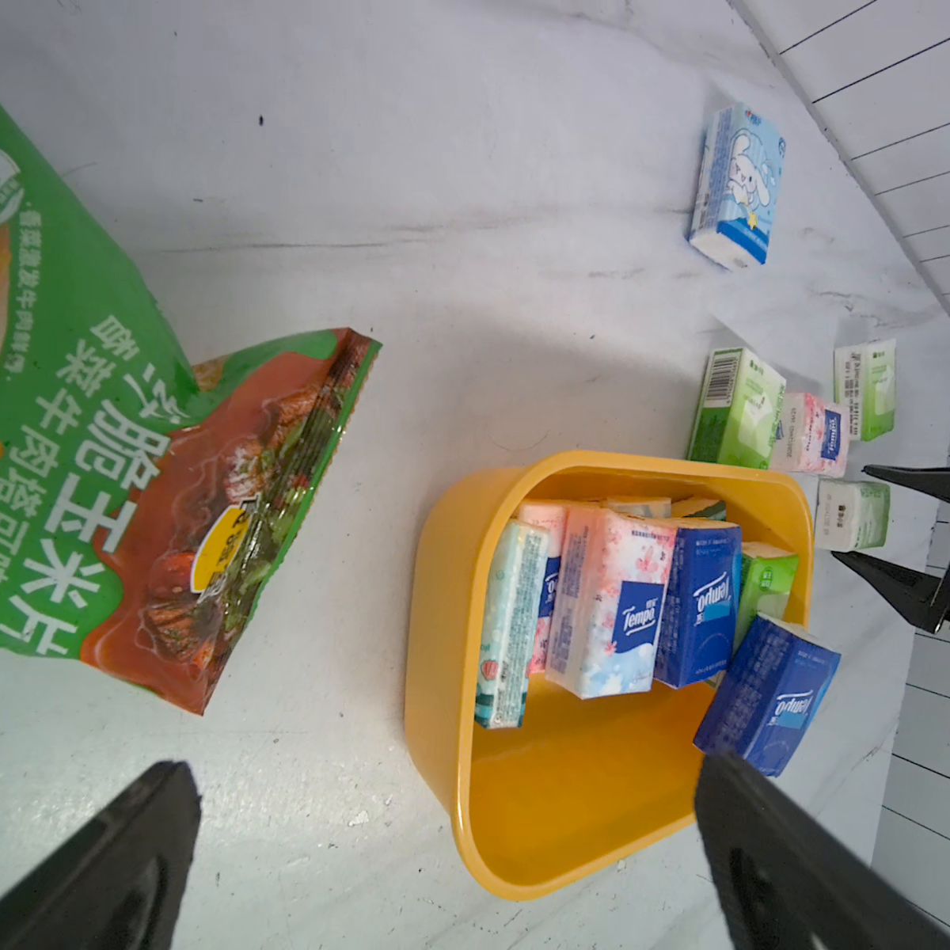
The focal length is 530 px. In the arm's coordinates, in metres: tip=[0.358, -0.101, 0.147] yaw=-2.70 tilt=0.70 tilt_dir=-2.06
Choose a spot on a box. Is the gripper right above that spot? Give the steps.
Box: at (431, 674)
Spot straight below the gripper: (255, 611)
Gap right in the image ≈ 0.062 m
Gap up in the image ≈ -0.029 m
Image right, in the arm's axes = (cos(yaw), sin(yaw)) = (cos(-2.70), sin(-2.70)) = (-0.904, -0.427)
Image up, in the arm's axes = (-sin(yaw), cos(yaw)) = (0.427, -0.904)
Move = gap right × image right + gap up × image up = 0.062 × (-0.904, -0.427) + (-0.029) × (0.427, -0.904) = (-0.068, 0.000) m
New position = tip + move = (0.358, -0.101) + (-0.068, 0.000) = (0.290, -0.101) m
Distance to move = √((-0.068)² + 0.000²) = 0.068 m
Lined up (within 0.02 m)? 0.068 ≥ 0.02, so no
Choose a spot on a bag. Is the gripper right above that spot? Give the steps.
Bag: at (41, 461)
Spot straight below the gripper: (255, 611)
Gap right in the image ≈ -0.056 m
Gap up in the image ≈ 0.052 m
Image right, in the arm's axes = (cos(yaw), sin(yaw)) = (cos(-2.70), sin(-2.70)) = (-0.904, -0.427)
Image up, in the arm's axes = (-sin(yaw), cos(yaw)) = (0.427, -0.904)
Move = gap right × image right + gap up × image up = -0.056 × (-0.904, -0.427) + 0.052 × (0.427, -0.904) = (0.073, -0.023) m
New position = tip + move = (0.358, -0.101) + (0.073, -0.023) = (0.431, -0.124) m
Distance to move = √(0.073² + (-0.023)²) = 0.077 m
Lined up (within 0.02 m)? 0.077 ≥ 0.02, so no
